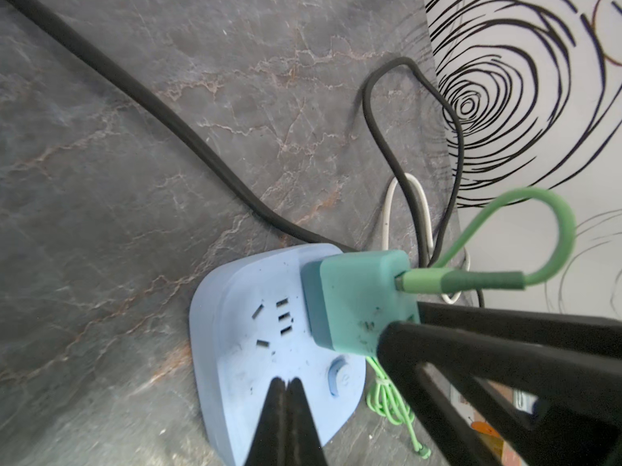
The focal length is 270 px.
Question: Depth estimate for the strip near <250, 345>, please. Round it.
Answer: About 11 centimeters.

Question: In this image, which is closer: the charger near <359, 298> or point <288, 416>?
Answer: Point <288, 416>.

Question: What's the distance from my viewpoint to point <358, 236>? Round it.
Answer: About 23 centimeters.

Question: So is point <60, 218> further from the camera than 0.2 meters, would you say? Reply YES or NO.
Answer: NO.

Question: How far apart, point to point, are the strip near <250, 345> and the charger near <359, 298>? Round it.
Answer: About 5 centimeters.

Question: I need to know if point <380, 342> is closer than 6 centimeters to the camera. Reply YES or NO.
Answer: NO.

